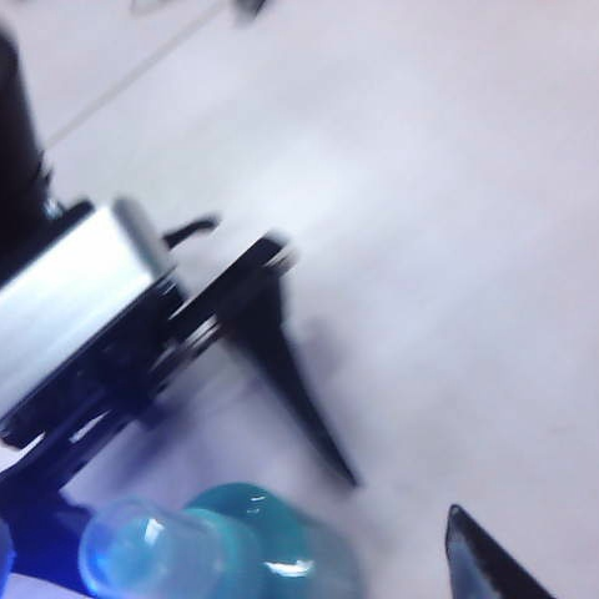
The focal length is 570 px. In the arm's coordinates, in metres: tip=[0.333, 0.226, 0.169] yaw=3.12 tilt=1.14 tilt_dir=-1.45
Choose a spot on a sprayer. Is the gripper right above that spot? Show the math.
Sprayer: at (283, 549)
Going straight down, the gripper lands at: (377, 597)
Gap right in the picture ≈ -0.012 m
Gap up in the picture ≈ 0.006 m
Picture right, in the arm's axes = (cos(yaw), sin(yaw)) = (cos(3.12), sin(3.12)) = (-1.000, 0.022)
Picture up, in the arm's axes = (-sin(yaw), cos(yaw)) = (-0.022, -1.000)
Move = gap right · picture right + gap up · picture up = -0.012 · (-1.000, 0.022) + 0.006 · (-0.022, -1.000) = (0.012, -0.006) m
Goal = tip + move = (0.333, 0.226) + (0.012, -0.006) = (0.345, 0.220) m
Length of the move = √(0.012² + (-0.006)²) = 0.013 m
Lined up (within 0.02 m)? 0.013 < 0.02, so yes
